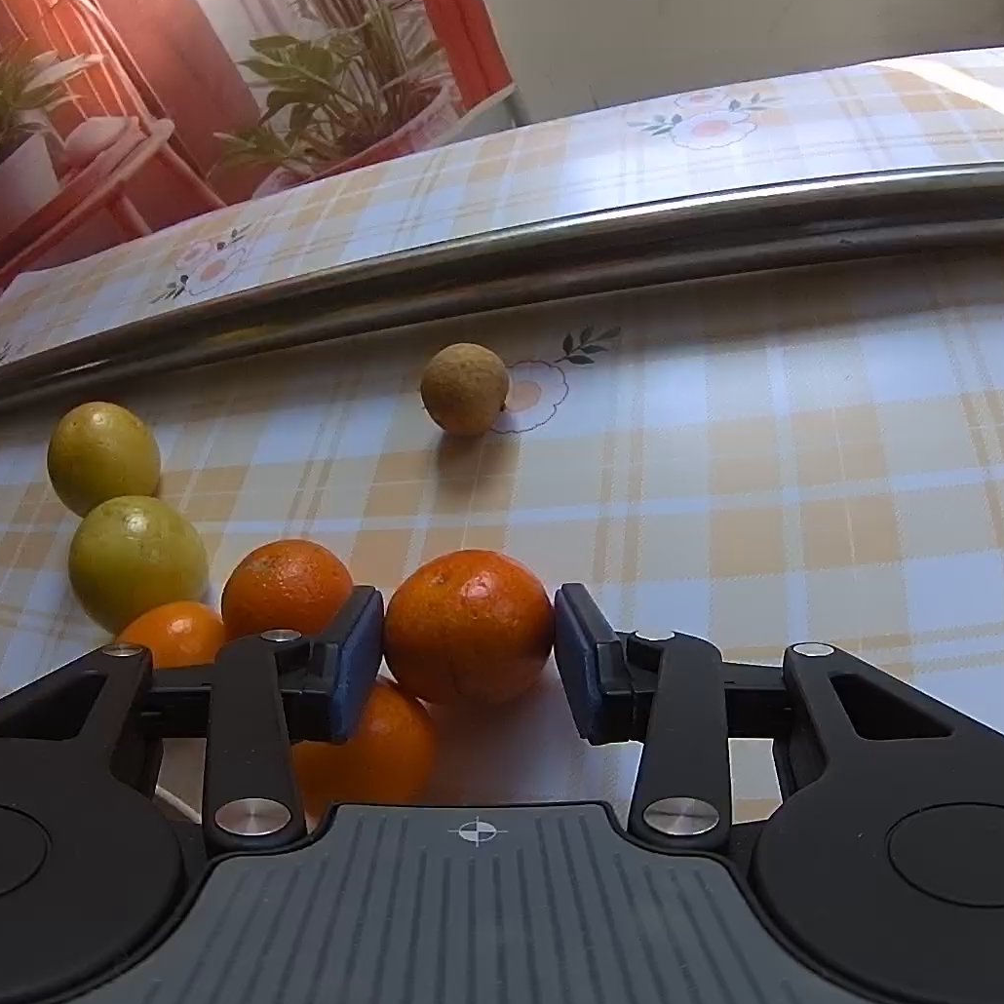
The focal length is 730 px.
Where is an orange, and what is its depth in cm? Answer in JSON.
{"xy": [472, 625], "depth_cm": 13.1}
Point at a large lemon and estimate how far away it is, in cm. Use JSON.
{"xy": [136, 554], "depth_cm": 20.5}
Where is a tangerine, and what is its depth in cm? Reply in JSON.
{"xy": [385, 760], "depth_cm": 14.2}
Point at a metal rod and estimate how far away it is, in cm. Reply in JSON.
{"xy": [910, 211], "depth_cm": 18.8}
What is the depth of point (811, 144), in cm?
26.0
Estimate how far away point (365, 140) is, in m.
0.98
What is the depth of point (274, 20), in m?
0.82
